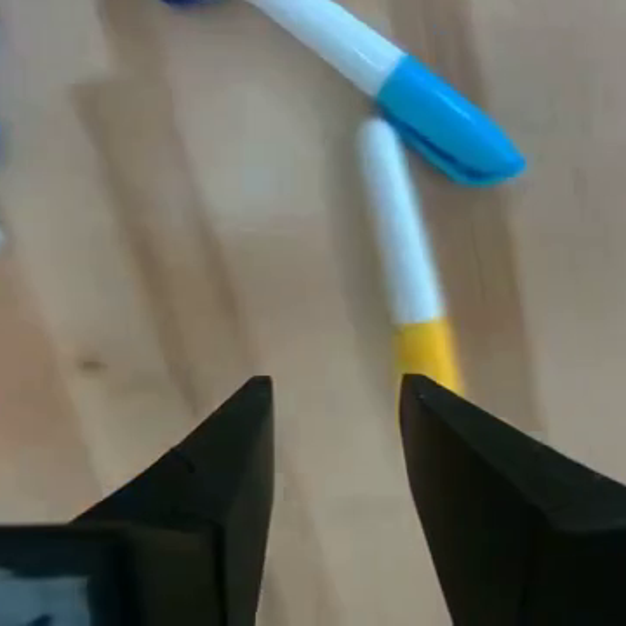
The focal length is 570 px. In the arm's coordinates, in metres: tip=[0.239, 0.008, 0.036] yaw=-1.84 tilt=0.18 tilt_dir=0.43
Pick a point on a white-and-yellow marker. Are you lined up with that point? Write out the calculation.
White-and-yellow marker: pixel (404, 261)
Where the gripper would land: (351, 340)
Offset right in the picture: about 0.014 m
Offset up in the picture: about 0.022 m
Picture right, in the arm's axes = (cos(yaw), sin(yaw)) = (cos(-1.84), sin(-1.84)) = (-0.266, -0.964)
Picture up, in the arm's axes = (-sin(yaw), cos(yaw)) = (0.964, -0.266)
Move = offset right * picture right + offset up * picture up = 0.014 * (-0.266, -0.964) + 0.022 * (0.964, -0.266) = (0.017, -0.019) m
New position = tip + move = (0.239, 0.008) + (0.017, -0.019) = (0.256, -0.011) m
Distance to move = sqrt(0.017^2 + (-0.019)^2) = 0.025 m
Lined up (within 0.02 m)? 0.025 >= 0.02, so no
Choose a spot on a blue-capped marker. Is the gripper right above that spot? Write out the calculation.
Blue-capped marker: pixel (411, 96)
Where the gripper would land: (351, 340)
Offset right in the picture: about 0.013 m
Offset up in the picture: about 0.062 m
Picture right, in the arm's axes = (cos(yaw), sin(yaw)) = (cos(-1.84), sin(-1.84)) = (-0.266, -0.964)
Picture up, in the arm's axes = (-sin(yaw), cos(yaw)) = (0.964, -0.266)
Move = offset right * picture right + offset up * picture up = 0.013 * (-0.266, -0.964) + 0.062 * (0.964, -0.266) = (0.056, -0.029) m
New position = tip + move = (0.239, 0.008) + (0.056, -0.029) = (0.295, -0.021) m
Distance to move = sqrt(0.056^2 + (-0.029)^2) = 0.063 m
Lined up (within 0.02 m)? 0.063 >= 0.02, so no
